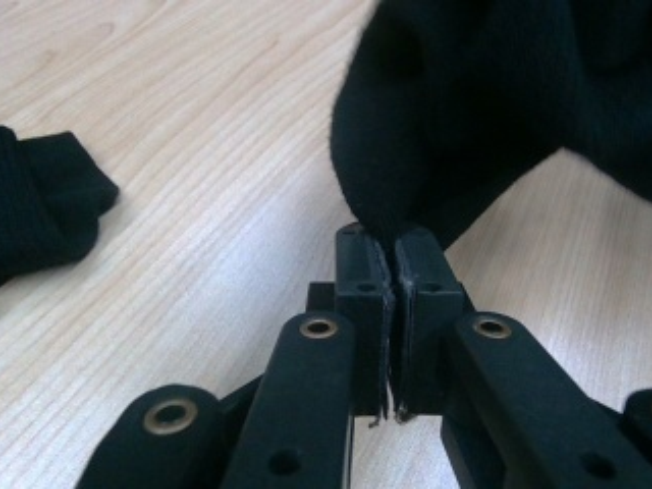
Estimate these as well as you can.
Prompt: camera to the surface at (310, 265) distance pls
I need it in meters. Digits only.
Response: 0.183

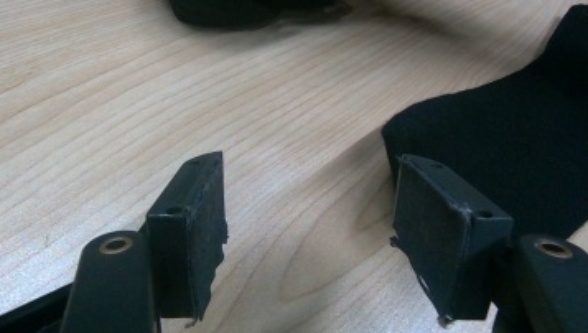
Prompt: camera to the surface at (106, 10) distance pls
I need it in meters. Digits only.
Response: 0.176

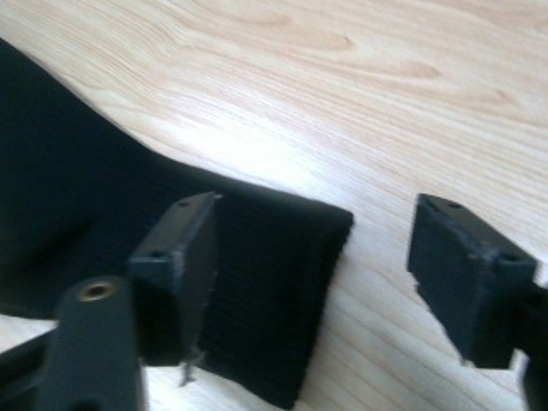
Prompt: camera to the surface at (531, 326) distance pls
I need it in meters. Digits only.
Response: 0.066

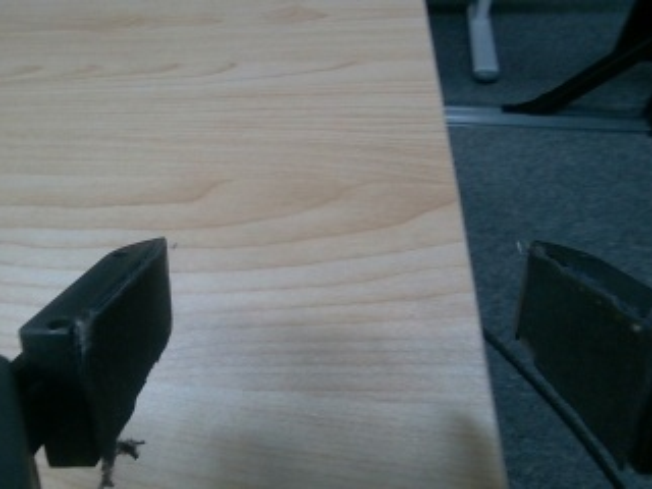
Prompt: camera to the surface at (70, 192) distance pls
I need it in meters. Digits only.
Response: 0.176

